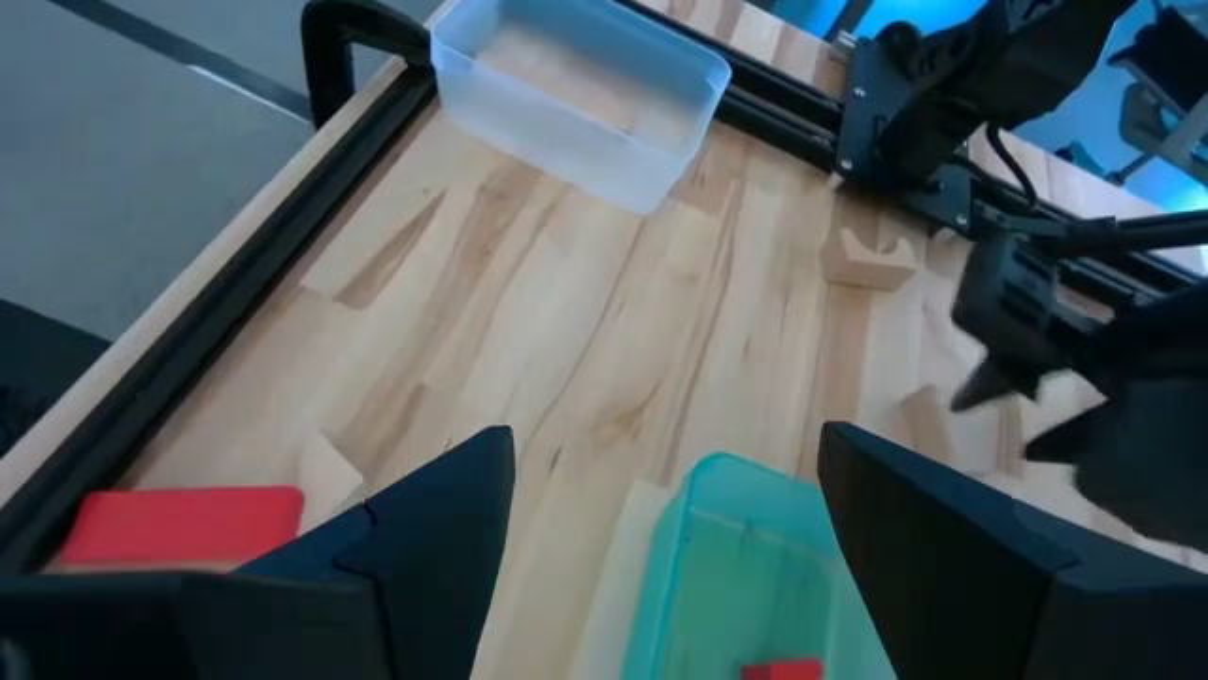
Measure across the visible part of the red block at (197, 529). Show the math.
True size ≈ 9.4 cm
Edges: (69, 533), (298, 527)
Size in the image = √((298 − 69)² + (533 − 527)²) = 229 px
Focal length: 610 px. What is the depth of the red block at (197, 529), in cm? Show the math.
Distance = focal length × true size ÷ size in the image = 610 × 9.4 ÷ 229 = 25.0 cm
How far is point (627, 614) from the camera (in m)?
0.311
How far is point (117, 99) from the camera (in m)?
1.351
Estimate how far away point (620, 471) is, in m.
0.347
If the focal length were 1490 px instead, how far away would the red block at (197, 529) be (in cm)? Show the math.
Distance = focal length × true size ÷ size in the image = 1490 × 9.4 ÷ 229 = 61.2 cm
